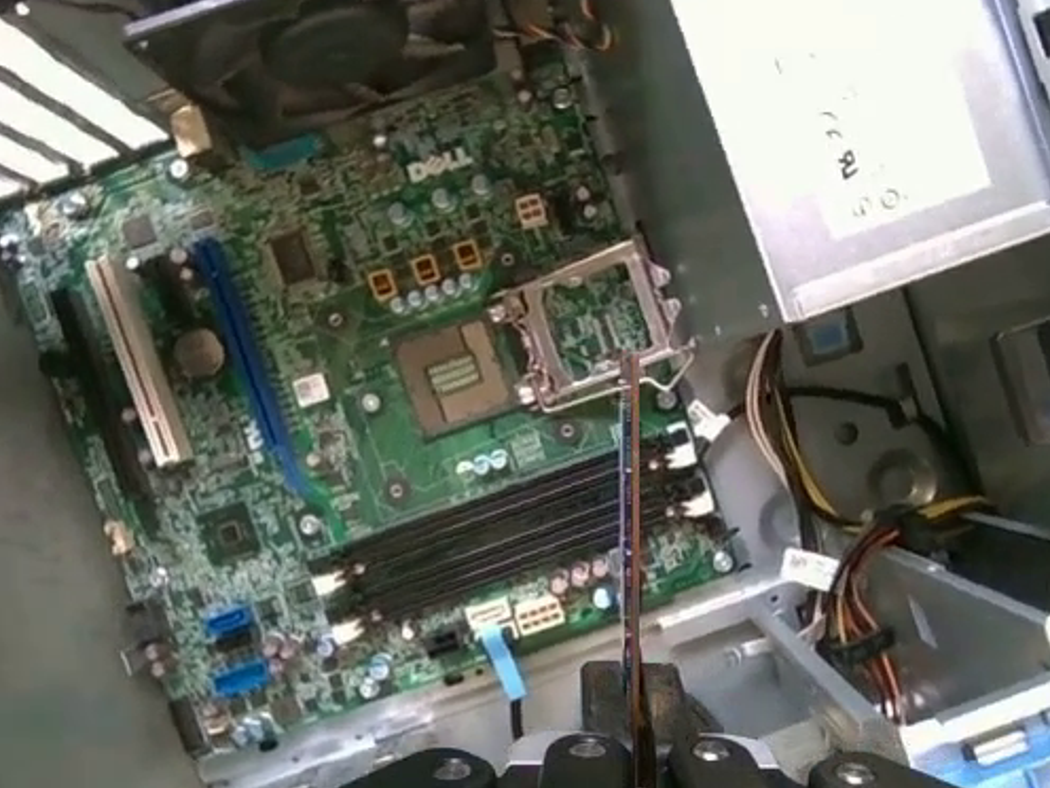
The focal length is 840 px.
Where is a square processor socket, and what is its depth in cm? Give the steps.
Position in the image: (451, 367)
Endpoints: (407, 393), (500, 359)
Apparent size = √((500 - 407)² + (393 - 359)²) = 99 px
True size ≈ 4.1 cm
Distance from the camera = focal length × true size / apparent size = 840 × 4.1 / 99 = 34.8 cm
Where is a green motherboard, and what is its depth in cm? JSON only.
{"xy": [310, 284], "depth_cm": 34.4}
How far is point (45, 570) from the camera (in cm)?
30.5
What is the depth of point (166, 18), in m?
0.200
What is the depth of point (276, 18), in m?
0.218
